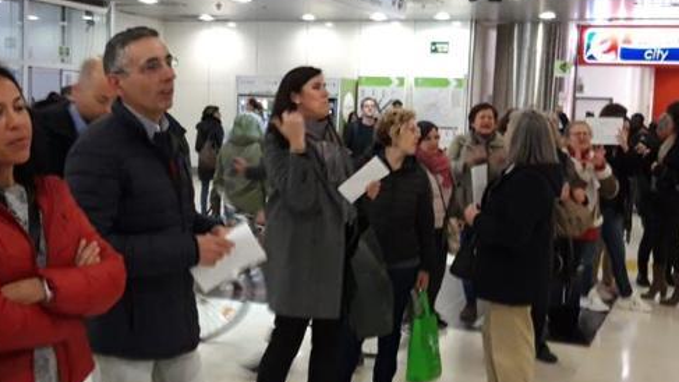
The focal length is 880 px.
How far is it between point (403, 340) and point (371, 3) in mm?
2650

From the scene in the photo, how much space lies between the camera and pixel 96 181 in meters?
2.31

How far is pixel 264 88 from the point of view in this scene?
1849 centimetres

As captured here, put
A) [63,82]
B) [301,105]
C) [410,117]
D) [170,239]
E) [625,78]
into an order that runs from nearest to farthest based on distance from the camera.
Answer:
1. [170,239]
2. [301,105]
3. [410,117]
4. [63,82]
5. [625,78]

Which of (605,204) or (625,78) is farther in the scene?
(625,78)

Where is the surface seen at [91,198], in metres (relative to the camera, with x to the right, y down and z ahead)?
(-0.65, 0.02, 2.30)

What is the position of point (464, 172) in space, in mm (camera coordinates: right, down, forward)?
(852, -128, 6024)

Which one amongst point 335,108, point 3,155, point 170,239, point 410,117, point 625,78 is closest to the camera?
point 3,155

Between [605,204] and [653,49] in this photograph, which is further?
[653,49]

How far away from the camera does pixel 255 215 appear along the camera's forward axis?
16.2 ft

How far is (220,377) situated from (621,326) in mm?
3110

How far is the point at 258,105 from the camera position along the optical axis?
1047 centimetres

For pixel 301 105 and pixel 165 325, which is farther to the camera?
pixel 301 105

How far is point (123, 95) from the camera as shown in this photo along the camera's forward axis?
2452 millimetres

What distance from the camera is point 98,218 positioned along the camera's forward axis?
2.30 m

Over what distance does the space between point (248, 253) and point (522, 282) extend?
175cm

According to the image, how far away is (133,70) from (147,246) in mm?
498

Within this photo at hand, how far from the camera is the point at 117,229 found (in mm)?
2374

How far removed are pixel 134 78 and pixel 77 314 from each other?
814mm

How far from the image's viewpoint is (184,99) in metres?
19.3

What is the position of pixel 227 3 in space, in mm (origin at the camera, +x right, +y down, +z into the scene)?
(-1987, -3335, 15609)

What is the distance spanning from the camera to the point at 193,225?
8.57 ft

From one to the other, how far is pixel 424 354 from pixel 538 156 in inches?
44.7
